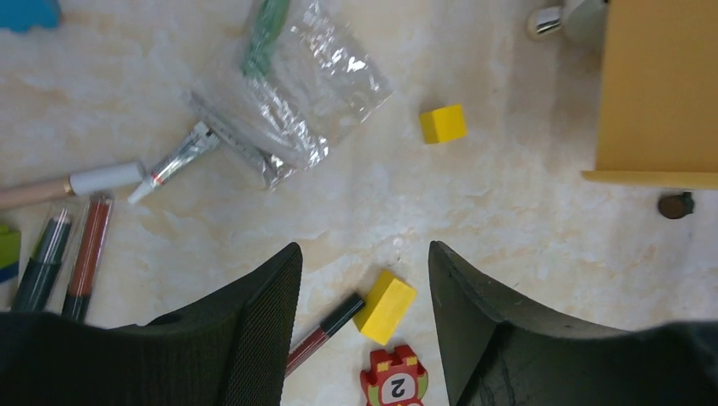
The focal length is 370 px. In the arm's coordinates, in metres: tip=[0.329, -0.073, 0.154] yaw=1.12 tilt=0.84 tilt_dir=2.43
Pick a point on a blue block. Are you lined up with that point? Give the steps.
Blue block: pixel (21, 21)
Spot straight below the gripper: (315, 216)
Offset right in the image ≈ -0.172 m
Offset up in the image ≈ 0.120 m
Image right, in the arm's axes = (cos(yaw), sin(yaw)) = (cos(1.12), sin(1.12)) = (0.436, 0.900)
Image up, in the arm's axes = (-sin(yaw), cos(yaw)) = (-0.900, 0.436)
Move = offset right * image right + offset up * image up = -0.172 * (0.436, 0.900) + 0.120 * (-0.900, 0.436) = (-0.183, -0.102) m
Target = tip + move = (0.329, -0.073) + (-0.183, -0.102) = (0.146, -0.175) m
Distance to move = sqrt((-0.183)^2 + (-0.102)^2) = 0.210 m
Lined up (within 0.02 m)? 0.210 >= 0.02, so no
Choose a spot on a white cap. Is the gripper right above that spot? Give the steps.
White cap: pixel (113, 177)
Spot straight below the gripper: (315, 216)
Offset right in the image ≈ -0.132 m
Offset up in the image ≈ 0.030 m
Image right, in the arm's axes = (cos(yaw), sin(yaw)) = (cos(1.12), sin(1.12)) = (0.436, 0.900)
Image up, in the arm's axes = (-sin(yaw), cos(yaw)) = (-0.900, 0.436)
Move = offset right * image right + offset up * image up = -0.132 * (0.436, 0.900) + 0.030 * (-0.900, 0.436) = (-0.085, -0.106) m
Target = tip + move = (0.329, -0.073) + (-0.085, -0.106) = (0.244, -0.179) m
Distance to move = sqrt((-0.085)^2 + (-0.106)^2) = 0.136 m
Lined up (within 0.02 m)? 0.136 >= 0.02, so no
